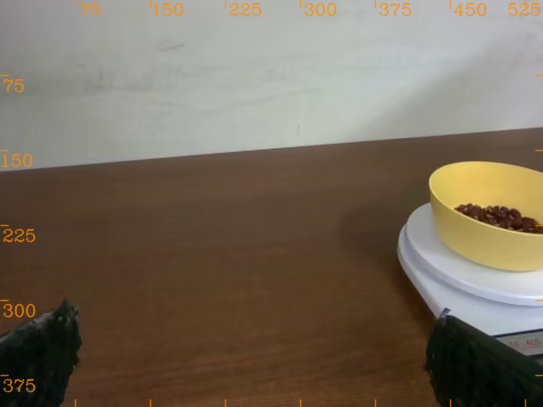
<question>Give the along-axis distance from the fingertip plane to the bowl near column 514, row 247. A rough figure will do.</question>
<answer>159 mm</answer>
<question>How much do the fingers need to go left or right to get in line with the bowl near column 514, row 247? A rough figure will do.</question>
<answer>right: 186 mm</answer>
